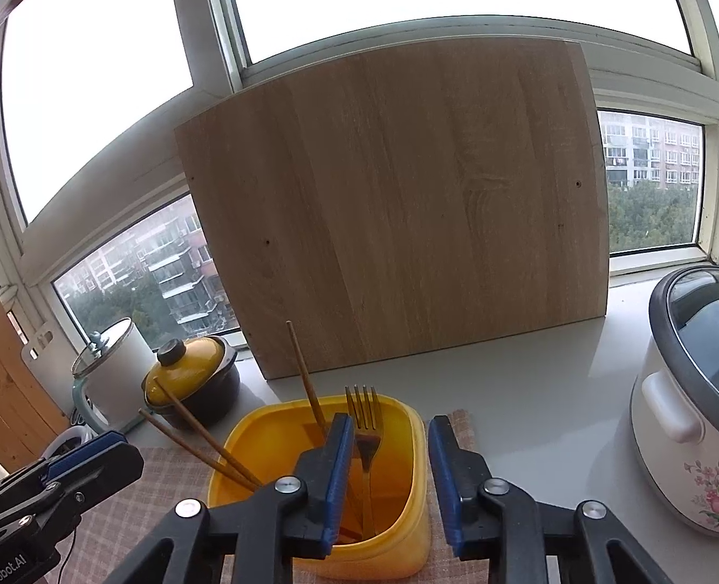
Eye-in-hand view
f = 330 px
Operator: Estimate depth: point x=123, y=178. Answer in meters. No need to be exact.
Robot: 0.43m.
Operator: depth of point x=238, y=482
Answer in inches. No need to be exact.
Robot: 8in.
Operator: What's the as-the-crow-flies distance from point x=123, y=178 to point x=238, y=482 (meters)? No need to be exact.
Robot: 0.50m.
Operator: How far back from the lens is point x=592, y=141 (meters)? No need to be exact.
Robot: 0.33m.
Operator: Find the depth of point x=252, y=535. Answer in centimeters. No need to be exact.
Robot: 6cm.
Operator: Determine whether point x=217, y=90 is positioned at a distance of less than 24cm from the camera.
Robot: No.
